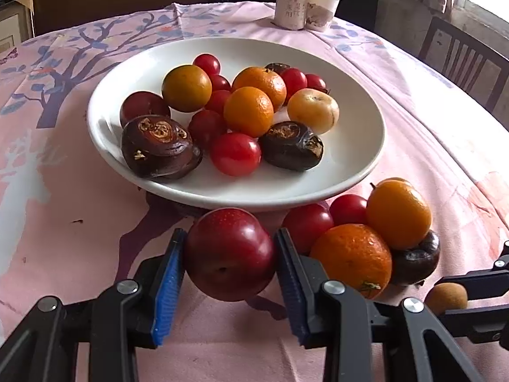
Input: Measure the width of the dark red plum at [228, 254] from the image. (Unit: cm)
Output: 3.7 centimeters
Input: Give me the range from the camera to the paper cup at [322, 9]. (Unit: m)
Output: 0.460 meters
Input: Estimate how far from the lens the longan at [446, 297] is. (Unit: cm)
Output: 9.9 centimeters
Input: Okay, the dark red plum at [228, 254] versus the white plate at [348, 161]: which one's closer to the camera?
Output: The dark red plum
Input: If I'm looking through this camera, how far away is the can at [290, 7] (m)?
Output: 0.455 meters
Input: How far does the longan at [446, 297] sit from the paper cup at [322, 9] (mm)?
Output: 539 millimeters
